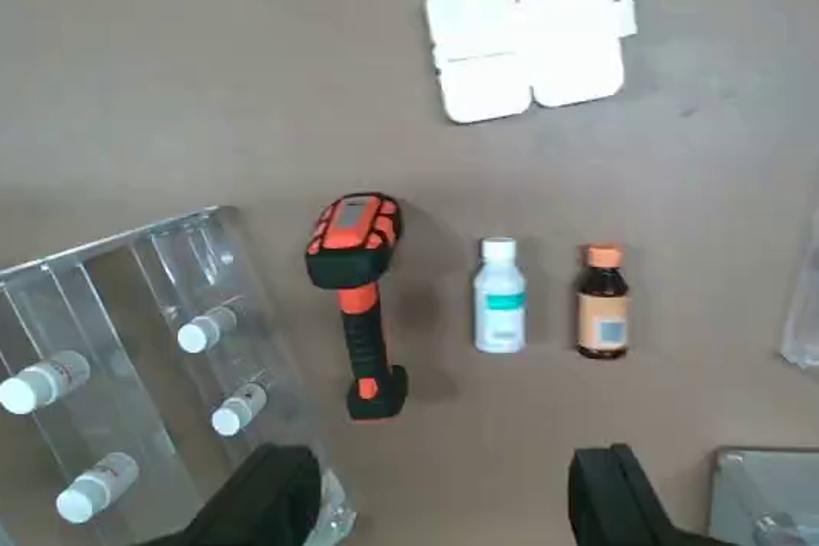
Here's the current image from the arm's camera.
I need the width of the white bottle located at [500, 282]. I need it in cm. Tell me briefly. Around 4.5 centimetres, I'd say.
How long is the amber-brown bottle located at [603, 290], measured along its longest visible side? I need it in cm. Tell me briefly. About 10.0 centimetres.
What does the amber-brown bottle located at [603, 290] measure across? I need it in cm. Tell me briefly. Something like 4.2 centimetres.
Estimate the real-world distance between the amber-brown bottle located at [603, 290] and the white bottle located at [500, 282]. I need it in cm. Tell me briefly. Looks like 8.9 centimetres.
